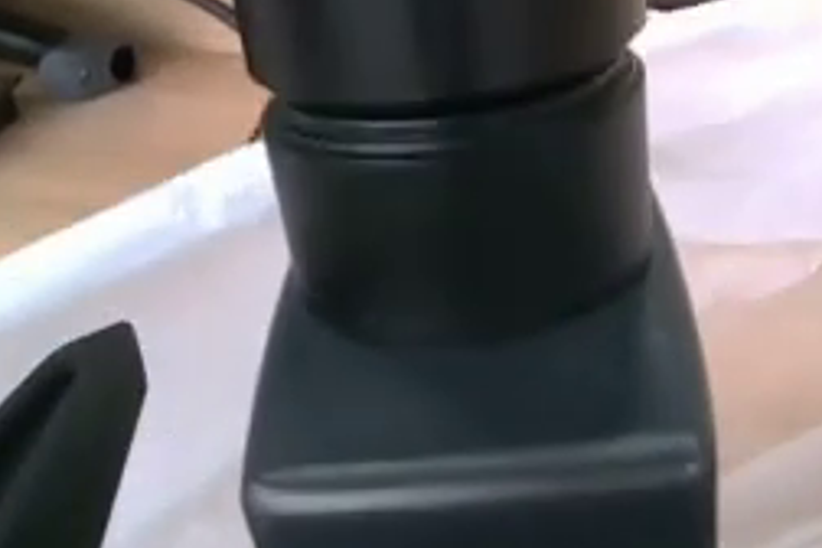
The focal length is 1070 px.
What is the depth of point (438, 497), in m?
0.075
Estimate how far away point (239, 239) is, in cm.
13.7
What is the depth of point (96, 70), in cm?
45.8
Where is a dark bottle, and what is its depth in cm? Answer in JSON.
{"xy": [477, 468], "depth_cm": 7.6}
